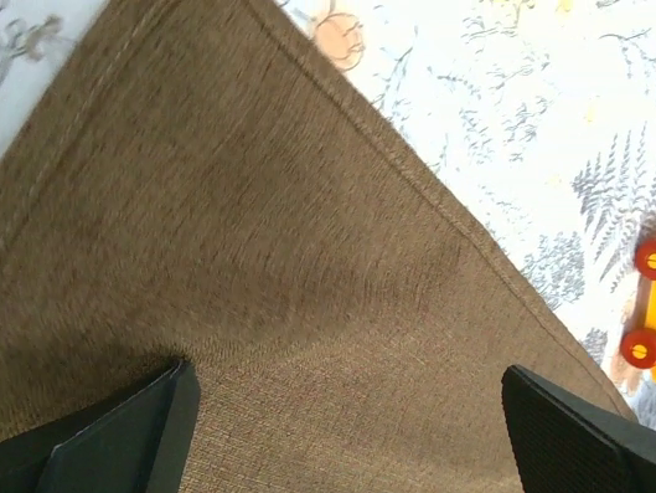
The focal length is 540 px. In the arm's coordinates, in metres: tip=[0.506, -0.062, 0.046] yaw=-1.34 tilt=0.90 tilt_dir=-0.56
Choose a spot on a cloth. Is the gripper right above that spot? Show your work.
Cloth: pixel (212, 222)
Spot straight below the gripper: (280, 341)
Error right in the image ≈ -0.020 m
Error up in the image ≈ 0.040 m
Image right, in the arm's axes = (cos(yaw), sin(yaw)) = (cos(-1.34), sin(-1.34)) = (0.229, -0.973)
Image up, in the arm's axes = (-sin(yaw), cos(yaw)) = (0.973, 0.229)
Move = error right * image right + error up * image up = -0.020 * (0.229, -0.973) + 0.040 * (0.973, 0.229) = (0.034, 0.029) m
New position = tip + move = (0.506, -0.062) + (0.034, 0.029) = (0.540, -0.033) m
Distance to move = sqrt(0.034^2 + 0.029^2) = 0.045 m
Lined up (within 0.02 m)? 0.045 >= 0.02, so no
